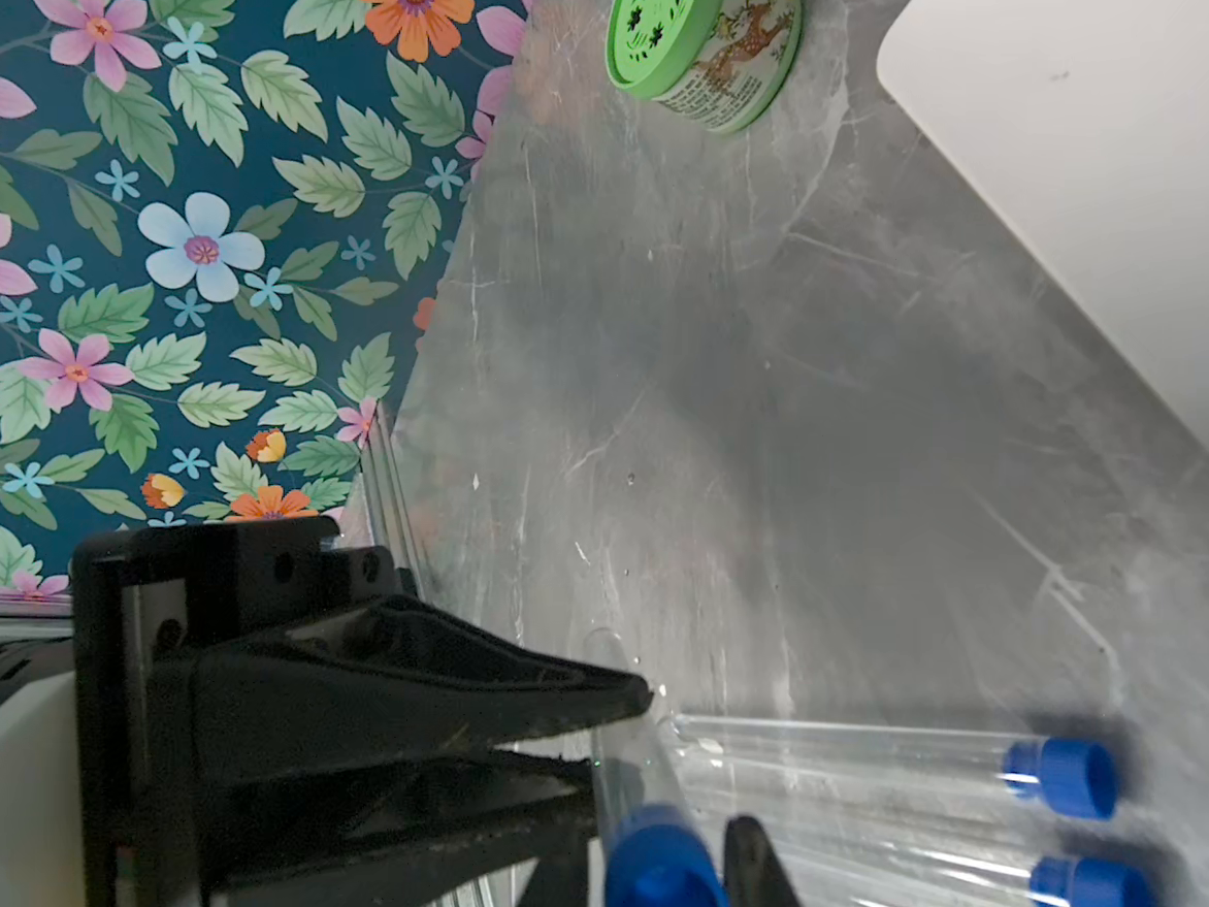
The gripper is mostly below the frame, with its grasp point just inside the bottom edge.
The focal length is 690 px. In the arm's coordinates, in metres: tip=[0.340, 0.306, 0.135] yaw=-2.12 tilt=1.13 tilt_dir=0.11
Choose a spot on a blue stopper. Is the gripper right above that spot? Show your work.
Blue stopper: at (1087, 893)
Going straight down, the gripper lands at: (1033, 804)
Error right in the image ≈ 0.010 m
Error up in the image ≈ -0.015 m
Image right, in the arm's axes = (cos(yaw), sin(yaw)) = (cos(-2.12), sin(-2.12)) = (-0.522, -0.853)
Image up, in the arm's axes = (-sin(yaw), cos(yaw)) = (0.853, -0.522)
Move = error right × image right + error up × image up = 0.010 × (-0.522, -0.853) + (-0.015) × (0.853, -0.522) = (-0.018, -0.001) m
Goal = tip + move = (0.340, 0.306) + (-0.018, -0.001) = (0.322, 0.305) m
Length of the move = √((-0.018)² + (-0.001)²) = 0.018 m
Lined up (within 0.02 m)? 0.018 < 0.02, so yes
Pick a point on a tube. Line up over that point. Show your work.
Tube: at (998, 768)
Going straight down, the gripper lands at: (1033, 804)
Error right in the image ≈ -0.010 m
Error up in the image ≈ 0.007 m
Image right, in the arm's axes = (cos(yaw), sin(yaw)) = (cos(-2.12), sin(-2.12)) = (-0.522, -0.853)
Image up, in the arm's axes = (-sin(yaw), cos(yaw)) = (0.853, -0.522)
Move = error right × image right + error up × image up = -0.010 × (-0.522, -0.853) + 0.007 × (0.853, -0.522) = (0.011, 0.005) m
Goal = tip + move = (0.340, 0.306) + (0.011, 0.005) = (0.351, 0.311) m
Length of the move = √(0.011² + 0.005²) = 0.012 m
Lined up to begin with (within 0.02 m)? 0.012 < 0.02, so yes
